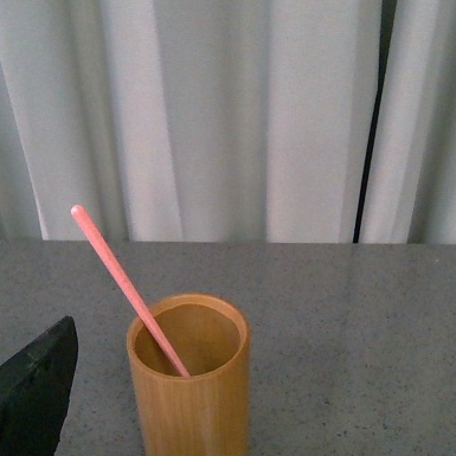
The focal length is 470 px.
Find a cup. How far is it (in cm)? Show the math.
Pixel: (194, 417)
Endpoints: (135, 395), (248, 395)
Size in the image = 248 − 135 = 113 px
Real size ≈ 7.4 cm
Depth = focal length × real size ÷ size in the image = 470 × 7.4 ÷ 113 = 30.8 cm
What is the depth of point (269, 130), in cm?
57.2
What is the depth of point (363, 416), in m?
0.40
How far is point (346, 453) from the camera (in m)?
0.37
